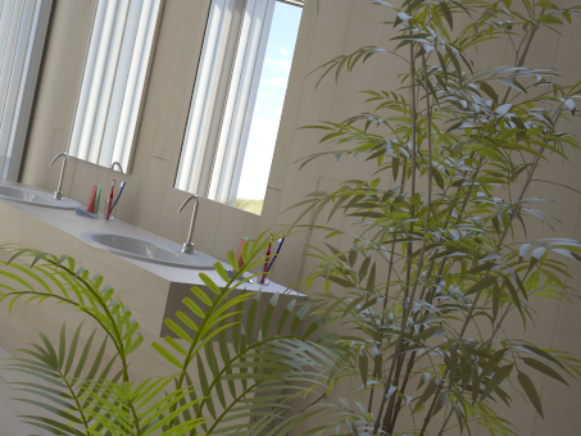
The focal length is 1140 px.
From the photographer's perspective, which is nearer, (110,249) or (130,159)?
(110,249)

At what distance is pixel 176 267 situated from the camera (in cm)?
382

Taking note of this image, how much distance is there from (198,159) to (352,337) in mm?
2018

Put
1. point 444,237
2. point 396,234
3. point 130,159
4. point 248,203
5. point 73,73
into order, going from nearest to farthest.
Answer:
point 444,237 → point 396,234 → point 248,203 → point 130,159 → point 73,73

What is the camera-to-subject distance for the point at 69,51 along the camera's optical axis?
18.4ft

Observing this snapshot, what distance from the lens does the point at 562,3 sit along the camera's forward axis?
121 inches

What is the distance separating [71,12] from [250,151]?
1.92 metres

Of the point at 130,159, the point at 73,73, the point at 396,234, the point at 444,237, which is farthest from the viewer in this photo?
the point at 73,73

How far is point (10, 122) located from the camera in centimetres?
567

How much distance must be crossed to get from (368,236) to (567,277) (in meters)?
0.78

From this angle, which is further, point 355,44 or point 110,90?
point 110,90

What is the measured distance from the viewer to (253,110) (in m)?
4.20

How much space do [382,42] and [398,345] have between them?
1.43 metres

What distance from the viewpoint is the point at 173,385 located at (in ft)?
13.6

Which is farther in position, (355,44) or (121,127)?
(121,127)

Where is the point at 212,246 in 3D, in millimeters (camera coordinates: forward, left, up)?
(4308, 298, -108)

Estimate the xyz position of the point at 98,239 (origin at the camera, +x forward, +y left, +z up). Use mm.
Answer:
(4173, 712, -79)

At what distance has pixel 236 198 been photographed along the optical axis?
4.22 metres

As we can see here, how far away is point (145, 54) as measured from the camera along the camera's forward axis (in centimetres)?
489

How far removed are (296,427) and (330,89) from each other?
3.69ft

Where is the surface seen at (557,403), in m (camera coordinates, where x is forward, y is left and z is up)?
(2.94, -0.66, -0.46)

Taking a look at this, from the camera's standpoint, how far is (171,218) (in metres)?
4.58

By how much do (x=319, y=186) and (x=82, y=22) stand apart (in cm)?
221
